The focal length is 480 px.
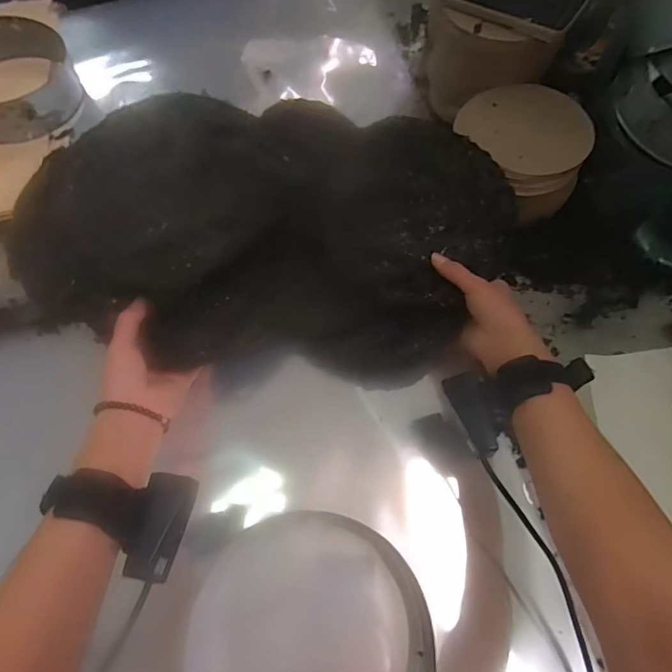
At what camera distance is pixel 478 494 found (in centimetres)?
46.9

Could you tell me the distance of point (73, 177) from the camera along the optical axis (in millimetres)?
423

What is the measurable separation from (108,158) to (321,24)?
1.620 feet

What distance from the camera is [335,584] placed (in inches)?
17.16

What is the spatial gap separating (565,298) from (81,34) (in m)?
0.794

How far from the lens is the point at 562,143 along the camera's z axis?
52.9 centimetres

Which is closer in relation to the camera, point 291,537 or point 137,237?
point 137,237

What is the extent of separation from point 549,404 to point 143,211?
37.0cm

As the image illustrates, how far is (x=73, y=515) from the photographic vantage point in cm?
32.4

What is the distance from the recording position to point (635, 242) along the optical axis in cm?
56.7

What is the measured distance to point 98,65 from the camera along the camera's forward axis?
678 mm

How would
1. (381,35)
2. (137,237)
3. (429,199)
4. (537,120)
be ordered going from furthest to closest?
(381,35), (537,120), (429,199), (137,237)

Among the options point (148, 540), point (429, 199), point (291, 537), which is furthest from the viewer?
point (429, 199)

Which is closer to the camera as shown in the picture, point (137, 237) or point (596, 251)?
point (137, 237)

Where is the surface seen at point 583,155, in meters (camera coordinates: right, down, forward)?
(0.269, -0.197, 0.520)

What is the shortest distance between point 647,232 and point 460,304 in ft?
0.912

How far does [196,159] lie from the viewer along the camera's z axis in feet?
1.431

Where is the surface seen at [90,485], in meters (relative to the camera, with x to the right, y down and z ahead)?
(-0.174, 0.105, 0.335)

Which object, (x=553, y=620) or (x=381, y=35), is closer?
(x=553, y=620)

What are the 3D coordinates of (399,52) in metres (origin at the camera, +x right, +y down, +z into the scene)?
(0.096, -0.430, 0.712)

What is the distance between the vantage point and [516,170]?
0.503 m

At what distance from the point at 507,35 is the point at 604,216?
23.4 cm

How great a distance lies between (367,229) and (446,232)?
0.288 ft
